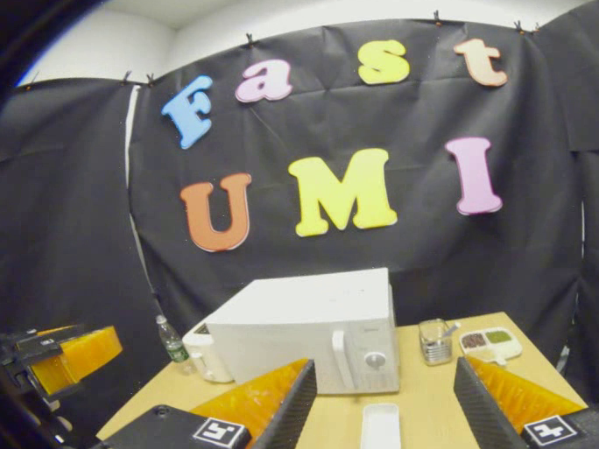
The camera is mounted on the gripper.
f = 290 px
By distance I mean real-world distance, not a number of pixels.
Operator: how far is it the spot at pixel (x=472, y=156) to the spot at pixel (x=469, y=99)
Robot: Around 27.0 cm
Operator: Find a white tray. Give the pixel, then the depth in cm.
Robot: (x=381, y=432), 37.4 cm
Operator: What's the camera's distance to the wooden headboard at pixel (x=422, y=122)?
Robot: I don't see any wooden headboard in this image.
